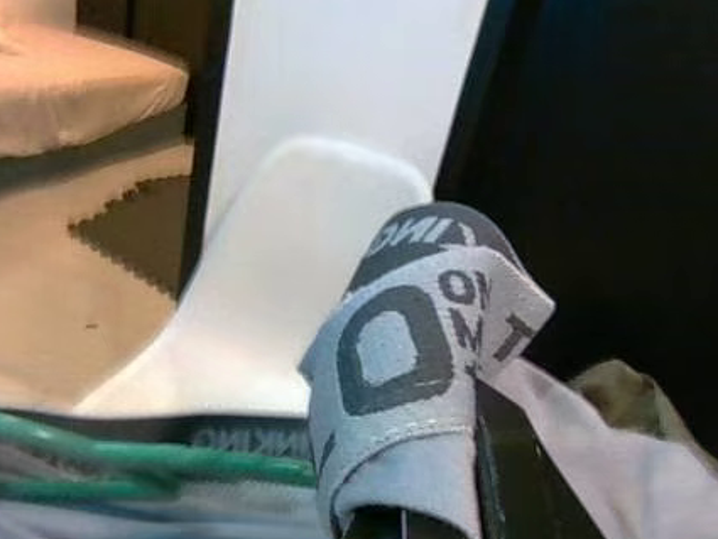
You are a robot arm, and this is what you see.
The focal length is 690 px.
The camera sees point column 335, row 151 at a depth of 0.954 meters.
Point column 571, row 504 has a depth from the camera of 0.073 meters.
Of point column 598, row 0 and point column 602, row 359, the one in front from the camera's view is point column 598, row 0.
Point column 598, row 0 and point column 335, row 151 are 0.391 meters apart.
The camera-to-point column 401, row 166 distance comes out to 0.941 meters.
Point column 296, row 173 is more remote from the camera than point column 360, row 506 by 0.888 meters.
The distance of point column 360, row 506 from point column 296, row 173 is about 0.906 meters.
